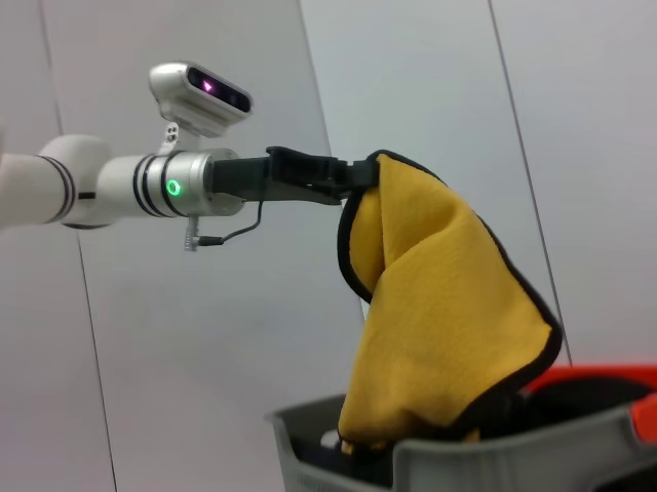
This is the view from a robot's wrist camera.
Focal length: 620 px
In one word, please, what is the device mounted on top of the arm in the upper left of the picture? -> Camera
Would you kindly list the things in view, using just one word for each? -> arm, camera, gripper, cable, cloth, bin, wall
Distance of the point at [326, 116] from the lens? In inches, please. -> Somewhere near 39.2 inches.
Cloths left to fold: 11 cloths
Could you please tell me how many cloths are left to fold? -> There are 11 cloths left to fold.
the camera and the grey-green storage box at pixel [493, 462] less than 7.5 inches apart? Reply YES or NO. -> NO
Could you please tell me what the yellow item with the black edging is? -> A cloth
